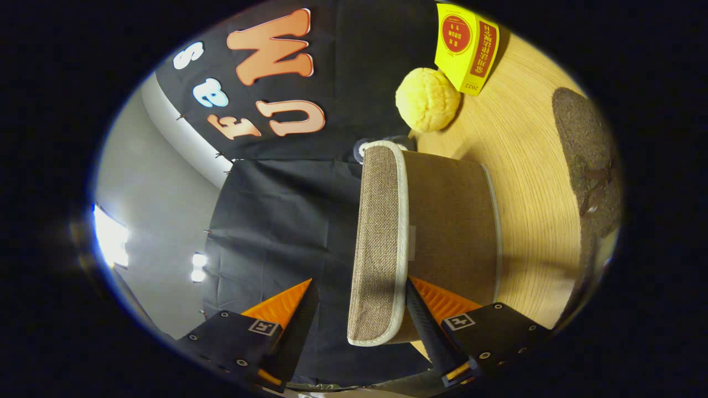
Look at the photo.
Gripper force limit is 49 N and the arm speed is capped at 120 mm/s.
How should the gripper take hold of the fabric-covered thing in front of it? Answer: Pinch it gently by a side wall so the fabric doesn't get crushed or bent.
From this vantage point, how far off is the surface at <349, 195>? A rough figure will do. Answer: About 41 inches.
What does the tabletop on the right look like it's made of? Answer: It looks like wood or a wood-effect laminate.
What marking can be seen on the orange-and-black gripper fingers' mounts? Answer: Each mount has a small black-and-white square tag with a blocky pattern.
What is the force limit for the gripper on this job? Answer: The gripper force limit is 49 N.
So how far away from us is the surface at <452, 132> in this picture? A rough figure will do. Answer: About 13 inches.
Compare the surface at <224, 133> with the storage box near <451, 221>: which one is closer to the camera? Answer: The storage box near <451, 221>.
